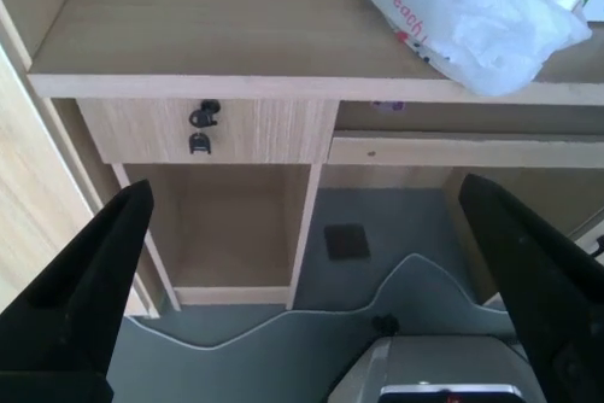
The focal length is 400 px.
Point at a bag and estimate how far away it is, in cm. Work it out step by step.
Position in the image: (486, 31)
Edges: (400, 39), (588, 39)
Size in the image = 588 − 400 = 188 px
True size ≈ 18.5 cm
Distance = focal length × true size / size in the image = 400 × 18.5 / 188 = 39.4 cm
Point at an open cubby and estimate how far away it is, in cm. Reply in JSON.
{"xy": [226, 229], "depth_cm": 93.7}
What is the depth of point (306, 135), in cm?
47.8
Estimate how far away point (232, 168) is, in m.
0.989
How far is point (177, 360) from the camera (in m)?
0.879
